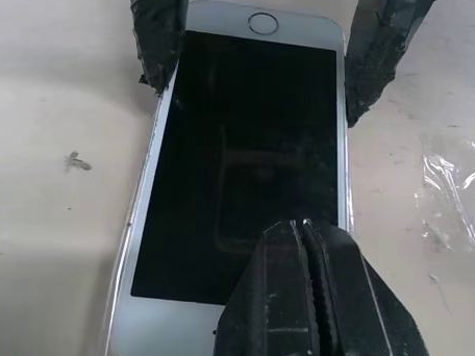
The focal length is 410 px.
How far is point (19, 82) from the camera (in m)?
0.132
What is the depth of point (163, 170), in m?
0.108
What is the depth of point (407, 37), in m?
0.108
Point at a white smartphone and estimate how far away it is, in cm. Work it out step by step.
Position in the image: (247, 155)
Edge pixels: (142, 174), (350, 224)
Size in the image = √((350 - 142)² + (224 - 174)²) = 214 px
Actual size ≈ 5.6 cm
Depth = focal length · actual size / size in the image = 410 · 5.6 / 214 = 10.7 cm
